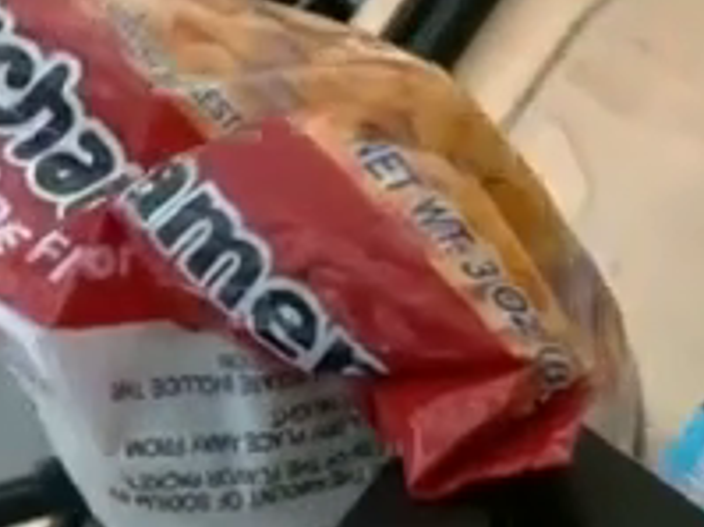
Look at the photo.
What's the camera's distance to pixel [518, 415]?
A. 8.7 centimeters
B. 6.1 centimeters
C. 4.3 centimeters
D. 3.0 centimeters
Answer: A.
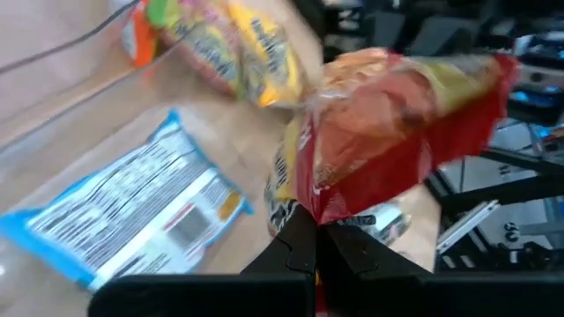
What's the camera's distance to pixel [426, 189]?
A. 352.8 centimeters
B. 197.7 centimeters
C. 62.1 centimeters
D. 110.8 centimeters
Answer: C.
